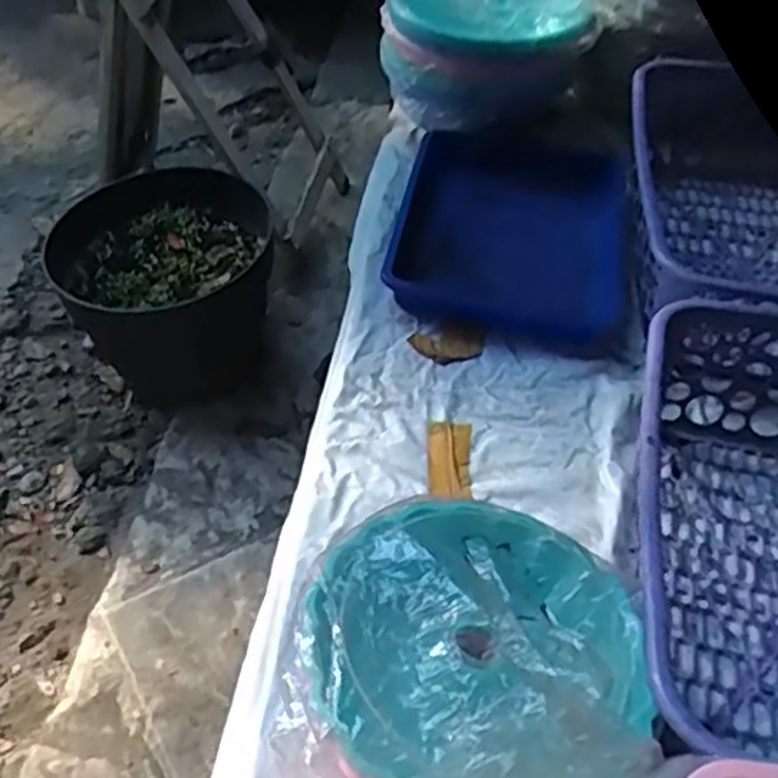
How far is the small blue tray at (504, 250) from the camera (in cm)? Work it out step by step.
Endpoints: (388, 244), (627, 243)
Physical size ≈ 29.4 cm
Apparent size = sqrt((627 - 388)^2 + (244 - 243)^2) = 239 px
Focal length ≈ 860 px
Distance from the camera = focal length * physical size / apparent size = 860 * 29.4 / 239 = 105.8 cm
